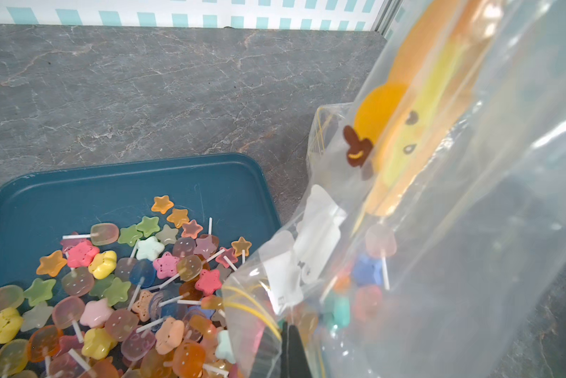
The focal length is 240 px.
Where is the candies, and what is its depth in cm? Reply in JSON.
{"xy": [119, 312], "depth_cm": 19.7}
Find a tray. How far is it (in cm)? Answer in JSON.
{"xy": [82, 198], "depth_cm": 24.9}
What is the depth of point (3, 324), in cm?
17.7
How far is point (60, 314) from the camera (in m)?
0.192
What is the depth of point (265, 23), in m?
0.549
